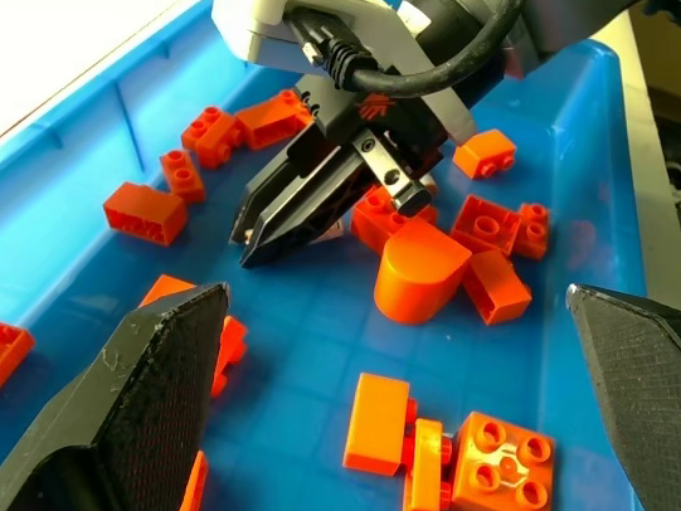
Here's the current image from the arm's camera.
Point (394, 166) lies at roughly 176 mm from the camera.
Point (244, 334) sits 205 mm from the camera.
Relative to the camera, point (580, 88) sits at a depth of 305 mm.
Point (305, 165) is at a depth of 220 mm.
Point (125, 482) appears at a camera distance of 61 mm.
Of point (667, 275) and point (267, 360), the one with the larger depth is point (667, 275).
